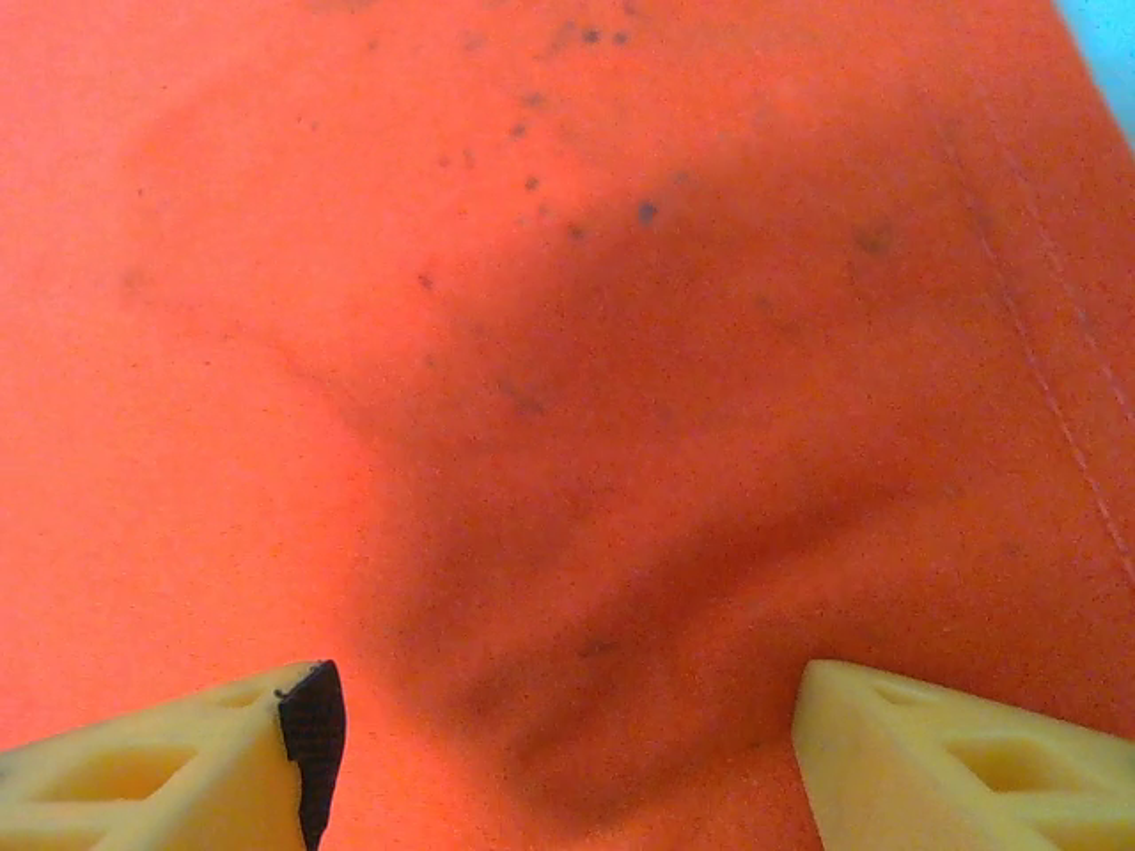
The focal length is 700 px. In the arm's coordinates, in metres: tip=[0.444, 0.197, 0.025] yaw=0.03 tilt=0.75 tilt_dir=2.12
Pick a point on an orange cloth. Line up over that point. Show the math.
Orange cloth: at (577, 367)
Where the gripper would land: (591, 688)
Gap right in the image ≈ -0.001 m
Gap up in the image ≈ 0.047 m
Image right, in the arm's axes = (cos(yaw), sin(yaw)) = (cos(0.03), sin(0.03)) = (1.000, 0.030)
Image up, in the arm's axes = (-sin(yaw), cos(yaw)) = (-0.030, 1.000)
Move = gap right × image right + gap up × image up = -0.001 × (1.000, 0.030) + 0.047 × (-0.030, 1.000) = (-0.002, 0.047) m
Goal = tip + move = (0.444, 0.197) + (-0.002, 0.047) = (0.442, 0.244) m
Distance to move = √((-0.002)² + 0.047²) = 0.047 m
Lined up already (within 0.02 m)? 0.047 ≥ 0.02, so no
